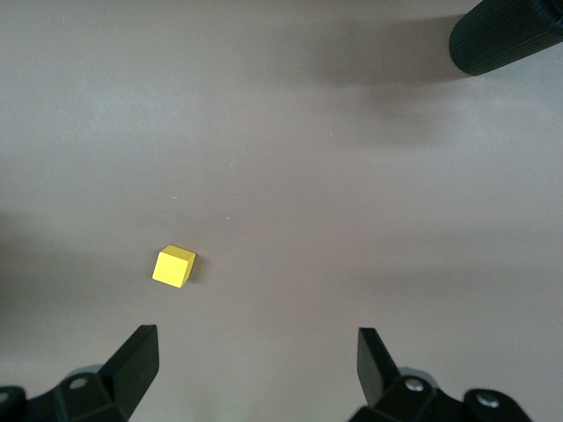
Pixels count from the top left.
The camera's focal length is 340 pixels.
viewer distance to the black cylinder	40.7 cm.
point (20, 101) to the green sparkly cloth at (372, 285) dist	No green sparkly cloth in view.
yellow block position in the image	(173, 266)
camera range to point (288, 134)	56.4 cm.
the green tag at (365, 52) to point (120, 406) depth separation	Not in frame.
